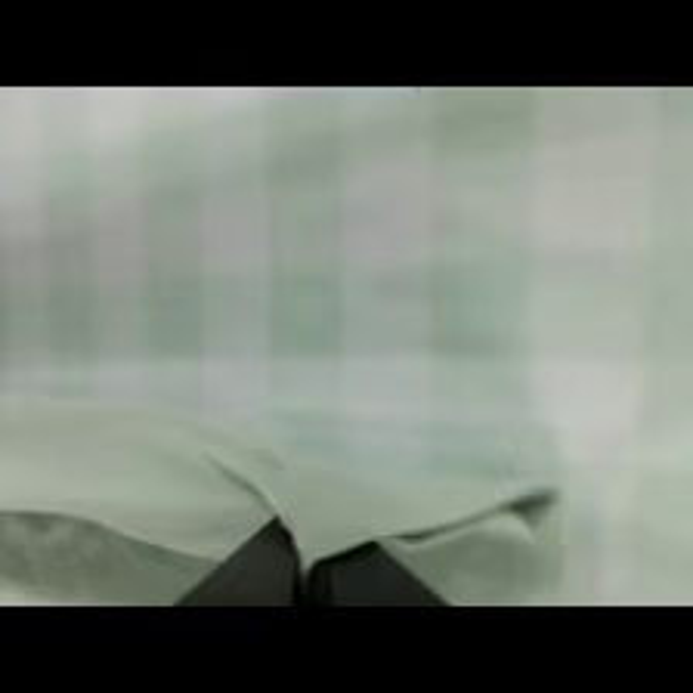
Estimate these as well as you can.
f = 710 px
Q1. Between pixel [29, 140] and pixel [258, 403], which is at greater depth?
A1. pixel [29, 140]

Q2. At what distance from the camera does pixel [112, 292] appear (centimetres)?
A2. 39.0

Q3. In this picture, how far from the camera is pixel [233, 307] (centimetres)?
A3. 34.7

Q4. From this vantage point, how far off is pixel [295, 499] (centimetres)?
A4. 33.5

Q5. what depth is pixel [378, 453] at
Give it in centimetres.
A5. 31.4

